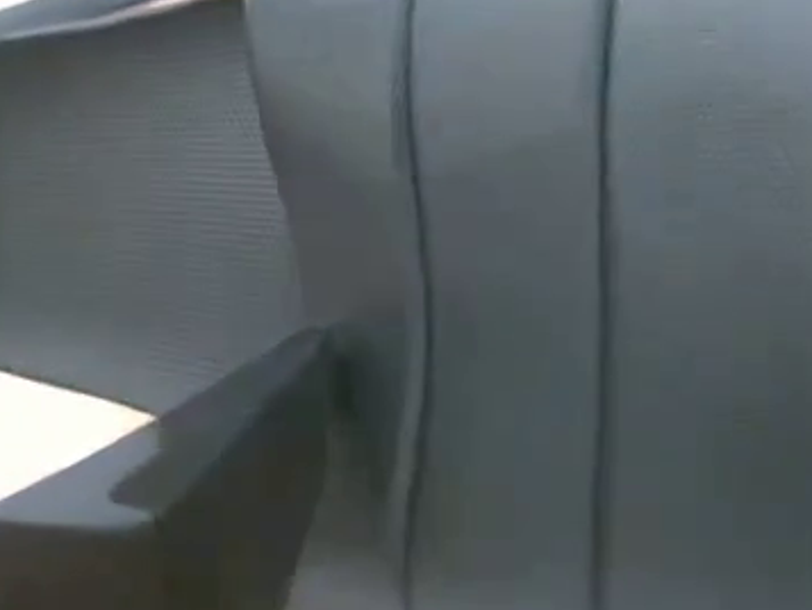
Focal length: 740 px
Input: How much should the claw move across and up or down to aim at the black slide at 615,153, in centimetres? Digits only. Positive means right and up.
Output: [0.6, 3.3]
